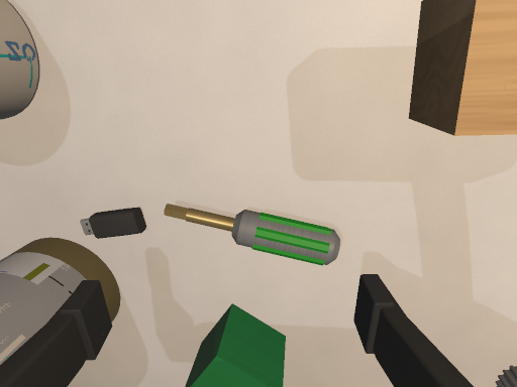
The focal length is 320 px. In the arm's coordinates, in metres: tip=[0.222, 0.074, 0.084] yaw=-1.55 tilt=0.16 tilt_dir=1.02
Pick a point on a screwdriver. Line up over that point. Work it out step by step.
Screwdriver: pixel (270, 233)
Where the gripper would land: (245, 255)
Gap right in the image ≈ 0.013 m
Gap up in the image ≈ 0.021 m
Image right, in the arm's axes = (cos(yaw), sin(yaw)) = (cos(-1.55), sin(-1.55)) = (0.021, -1.000)
Image up, in the arm's axes = (-sin(yaw), cos(yaw)) = (1.000, 0.021)
Move = gap right · image right + gap up · image up = 0.013 · (0.021, -1.000) + 0.021 · (1.000, 0.021) = (0.021, -0.013) m
Target = tip + move = (0.222, 0.074) + (0.021, -0.013) = (0.243, 0.061) m
Distance to move = √(0.021² + (-0.013)²) = 0.025 m
Already lined up (within 0.02 m)? 0.025 ≥ 0.02, so no
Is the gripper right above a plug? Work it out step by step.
Plug: pixel (114, 223)
Where the gripper would land: (245, 255)
Gap right in the image ≈ -0.060 m
Gap up in the image ≈ 0.018 m
Image right, in the arm's axes = (cos(yaw), sin(yaw)) = (cos(-1.55), sin(-1.55)) = (0.021, -1.000)
Image up, in the arm's axes = (-sin(yaw), cos(yaw)) = (1.000, 0.021)
Move = gap right · image right + gap up · image up = -0.060 · (0.021, -1.000) + 0.018 · (1.000, 0.021) = (0.017, 0.060) m
Target = tip + move = (0.222, 0.074) + (0.017, 0.060) = (0.239, 0.134) m
Distance to move = √(0.017² + 0.060²) = 0.062 m
Lined up (within 0.02 m)? 0.062 ≥ 0.02, so no
